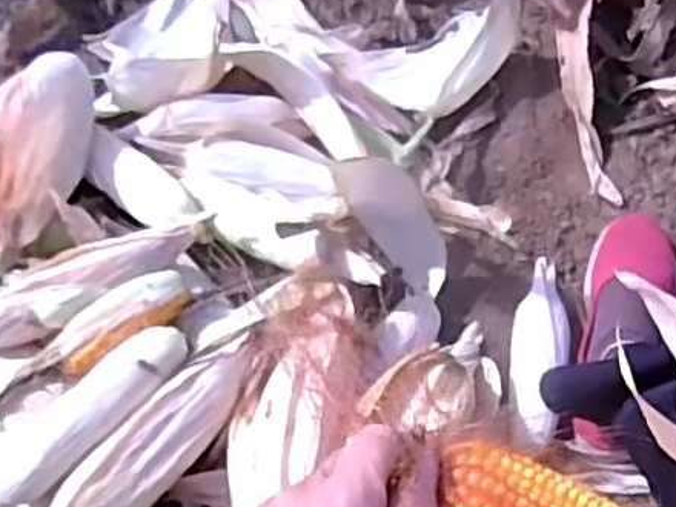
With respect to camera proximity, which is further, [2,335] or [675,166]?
[675,166]

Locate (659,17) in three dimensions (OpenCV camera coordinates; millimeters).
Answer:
(348, -255, 970)

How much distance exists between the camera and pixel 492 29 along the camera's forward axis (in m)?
0.987

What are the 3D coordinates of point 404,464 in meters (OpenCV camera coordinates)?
(0.025, 0.079, 0.333)

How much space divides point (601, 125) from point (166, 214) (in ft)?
1.547

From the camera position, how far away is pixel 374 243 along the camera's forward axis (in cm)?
93.1

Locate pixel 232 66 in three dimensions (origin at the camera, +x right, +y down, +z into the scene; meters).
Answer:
(-0.114, -0.210, 1.104)

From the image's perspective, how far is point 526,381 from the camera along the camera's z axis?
0.867 meters

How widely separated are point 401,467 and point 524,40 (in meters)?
0.822

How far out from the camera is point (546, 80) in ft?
3.365

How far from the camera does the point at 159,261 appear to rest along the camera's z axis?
0.903 metres

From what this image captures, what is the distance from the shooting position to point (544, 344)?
35.03 inches

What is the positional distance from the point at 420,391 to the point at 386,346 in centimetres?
9.9

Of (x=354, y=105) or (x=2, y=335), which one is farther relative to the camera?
(x=354, y=105)

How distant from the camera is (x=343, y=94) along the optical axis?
104.5cm

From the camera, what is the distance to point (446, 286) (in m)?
0.983

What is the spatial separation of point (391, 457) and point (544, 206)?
0.699 m

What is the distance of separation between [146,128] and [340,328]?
0.359 m

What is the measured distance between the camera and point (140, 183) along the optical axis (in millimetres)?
978

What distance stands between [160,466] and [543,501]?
1.754 ft
